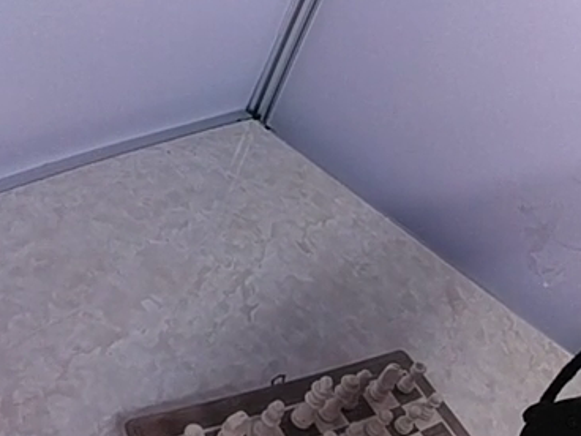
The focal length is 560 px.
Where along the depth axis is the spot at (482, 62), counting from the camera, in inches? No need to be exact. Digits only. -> 28
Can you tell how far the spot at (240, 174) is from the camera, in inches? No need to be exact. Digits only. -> 29
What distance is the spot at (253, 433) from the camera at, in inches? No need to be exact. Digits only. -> 16
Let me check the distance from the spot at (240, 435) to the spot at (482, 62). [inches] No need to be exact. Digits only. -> 23
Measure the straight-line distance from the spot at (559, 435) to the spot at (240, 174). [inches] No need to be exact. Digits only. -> 23
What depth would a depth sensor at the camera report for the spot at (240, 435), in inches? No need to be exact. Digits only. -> 15
